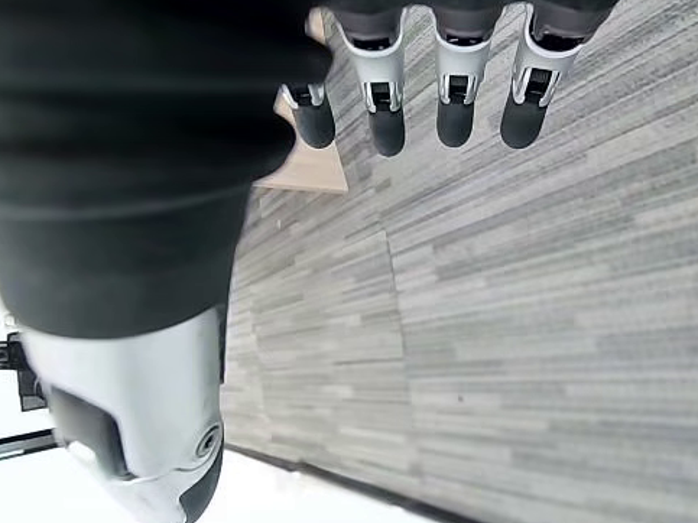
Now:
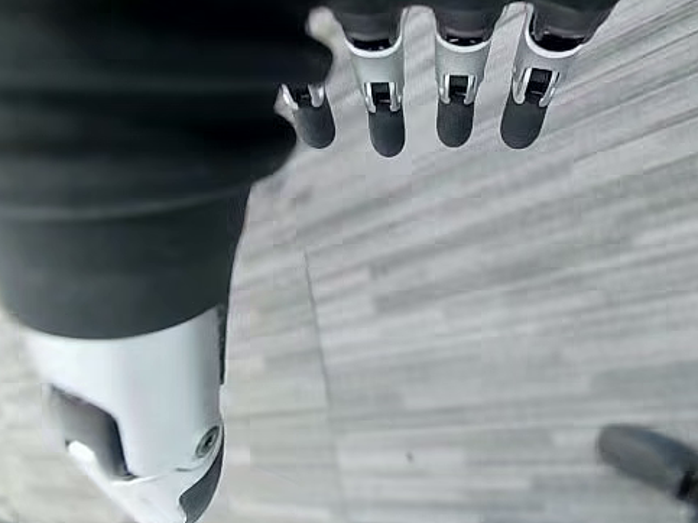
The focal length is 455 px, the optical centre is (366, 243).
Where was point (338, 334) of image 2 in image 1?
[411, 298]
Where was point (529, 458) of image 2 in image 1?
[548, 406]
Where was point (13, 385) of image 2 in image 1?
hidden
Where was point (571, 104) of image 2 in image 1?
[591, 94]
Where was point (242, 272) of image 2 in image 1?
[344, 245]
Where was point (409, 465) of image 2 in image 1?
[460, 406]
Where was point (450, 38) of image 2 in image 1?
on the gripper
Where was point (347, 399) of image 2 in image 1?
[416, 350]
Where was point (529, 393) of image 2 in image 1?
[549, 351]
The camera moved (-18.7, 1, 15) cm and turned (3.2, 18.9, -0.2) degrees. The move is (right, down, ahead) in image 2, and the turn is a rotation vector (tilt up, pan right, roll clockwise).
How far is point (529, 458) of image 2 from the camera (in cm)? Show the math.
In image 1: (548, 406)
Lens distortion: small
Without the rotation = (548, 406) rotated by (-3.2, -18.9, 0.2) degrees = (390, 423)
Disparity in x = 390 - 529 = -139 px
Pixels from centre = 390 - 366 = 24 px
Depth = (focal length * move right - pixels from centre * move ahead) / disparity = (455 * (-18.7) - 24 * 15) / (-139) = (-8508.5 - 360) / (-139) = -8868.5 / (-139) = 63.8 cm
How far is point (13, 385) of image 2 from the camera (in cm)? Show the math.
In image 1: hidden, so can't triangulate
Depth by eye ~ 172.9 cm
